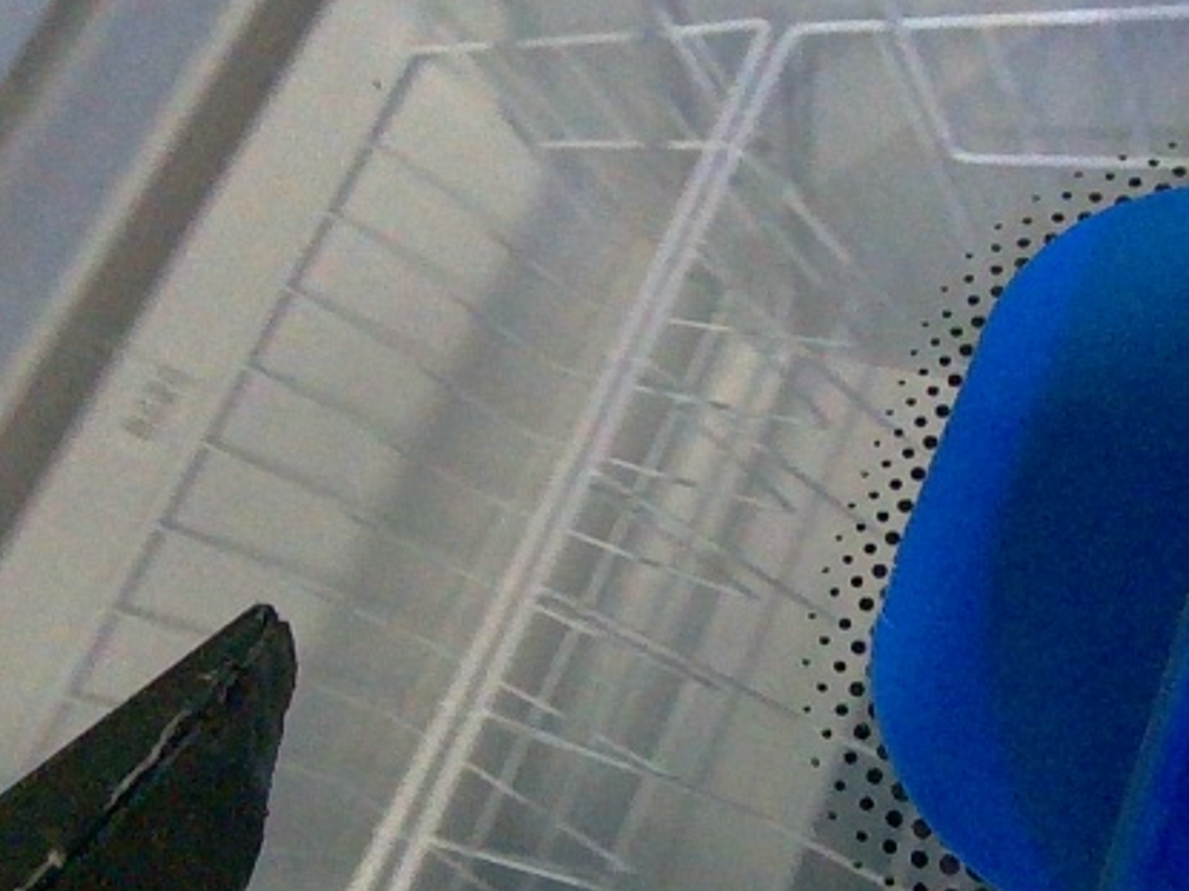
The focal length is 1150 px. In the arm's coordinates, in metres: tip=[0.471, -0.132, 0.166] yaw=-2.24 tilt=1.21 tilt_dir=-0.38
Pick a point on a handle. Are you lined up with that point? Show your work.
Handle: pixel (1130, 574)
Where the gripper would land if lowered straight down: (860, 730)
Offset right in the picture ≈ 0.030 m
Offset up in the picture ≈ 0.009 m
Picture right, in the arm's axes = (cos(yaw), sin(yaw)) = (cos(-2.24), sin(-2.24)) = (-0.620, -0.784)
Picture up, in the arm's axes = (-sin(yaw), cos(yaw)) = (0.784, -0.620)
Move = offset right · picture right + offset up · picture up = 0.030 · (-0.620, -0.784) + 0.009 · (0.784, -0.620) = (-0.012, -0.029) m
Goal = tip + move = (0.471, -0.132) + (-0.012, -0.029) = (0.459, -0.161) m
Length of the move = √((-0.012)² + (-0.029)²) = 0.031 m
Lined up (within 0.02 m)? 0.031 ≥ 0.02, so no
